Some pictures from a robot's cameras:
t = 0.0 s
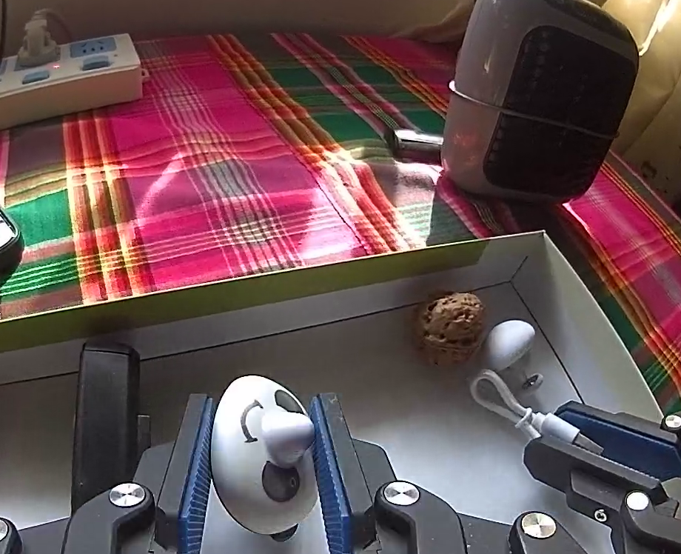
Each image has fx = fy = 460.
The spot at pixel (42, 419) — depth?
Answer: approximately 5 inches
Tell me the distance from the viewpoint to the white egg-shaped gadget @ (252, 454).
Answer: approximately 4 inches
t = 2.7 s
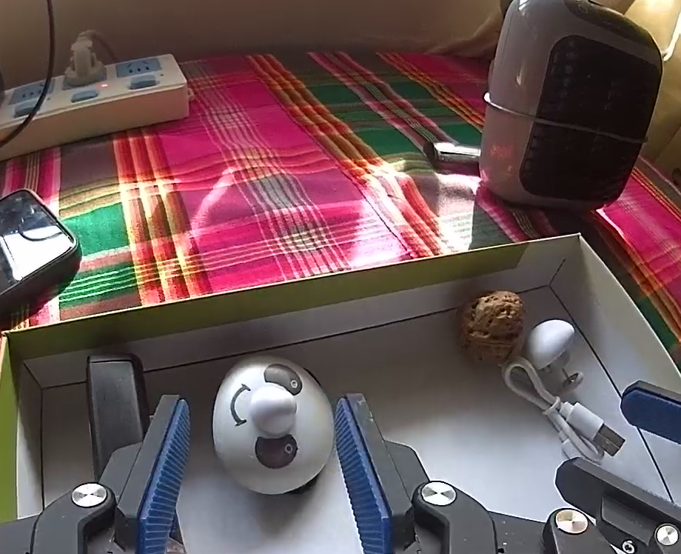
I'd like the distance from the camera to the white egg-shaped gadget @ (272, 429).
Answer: approximately 5 inches
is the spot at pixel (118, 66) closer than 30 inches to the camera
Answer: yes
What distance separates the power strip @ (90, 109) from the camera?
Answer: approximately 10 inches
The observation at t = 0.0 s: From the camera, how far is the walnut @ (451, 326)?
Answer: approximately 6 inches
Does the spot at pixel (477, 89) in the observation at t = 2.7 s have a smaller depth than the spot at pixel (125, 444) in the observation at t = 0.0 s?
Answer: no
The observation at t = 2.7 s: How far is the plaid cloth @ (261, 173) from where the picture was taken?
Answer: approximately 10 inches
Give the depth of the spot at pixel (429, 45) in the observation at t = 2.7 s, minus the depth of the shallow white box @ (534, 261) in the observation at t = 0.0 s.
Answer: 11 inches
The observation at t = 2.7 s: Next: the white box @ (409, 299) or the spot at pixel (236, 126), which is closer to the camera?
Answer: the white box @ (409, 299)
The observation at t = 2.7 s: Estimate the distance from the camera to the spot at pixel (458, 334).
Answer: approximately 7 inches
